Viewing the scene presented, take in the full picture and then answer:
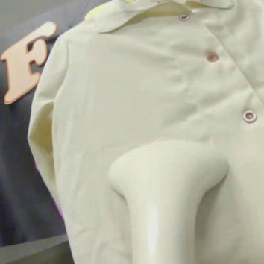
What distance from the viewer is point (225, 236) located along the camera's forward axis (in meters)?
0.184

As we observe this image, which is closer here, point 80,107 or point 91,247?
point 91,247

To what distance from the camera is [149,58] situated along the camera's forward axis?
0.297 meters

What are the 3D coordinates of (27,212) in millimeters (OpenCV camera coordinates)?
(-325, 258, 660)

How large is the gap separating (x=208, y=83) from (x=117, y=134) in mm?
118

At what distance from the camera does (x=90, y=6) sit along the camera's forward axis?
2.821 feet

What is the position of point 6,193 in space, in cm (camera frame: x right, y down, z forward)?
(-40.3, 19.5, 67.7)

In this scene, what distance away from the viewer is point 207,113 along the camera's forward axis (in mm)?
245

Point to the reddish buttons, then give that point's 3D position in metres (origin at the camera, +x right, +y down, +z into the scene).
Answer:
(250, 116), at (0.118, -0.023, 0.229)

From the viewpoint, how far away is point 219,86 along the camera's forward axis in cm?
25.5

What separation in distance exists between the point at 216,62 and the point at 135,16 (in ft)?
0.505

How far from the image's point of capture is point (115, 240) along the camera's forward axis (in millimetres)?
206

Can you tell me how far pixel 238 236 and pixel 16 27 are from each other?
1.194 meters

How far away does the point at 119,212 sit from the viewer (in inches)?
8.60

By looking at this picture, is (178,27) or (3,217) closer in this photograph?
(178,27)

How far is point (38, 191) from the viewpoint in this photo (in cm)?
67.3

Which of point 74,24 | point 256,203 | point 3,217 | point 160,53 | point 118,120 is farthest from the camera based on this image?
point 74,24

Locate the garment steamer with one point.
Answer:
(161,226)

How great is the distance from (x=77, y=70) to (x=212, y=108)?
0.610ft
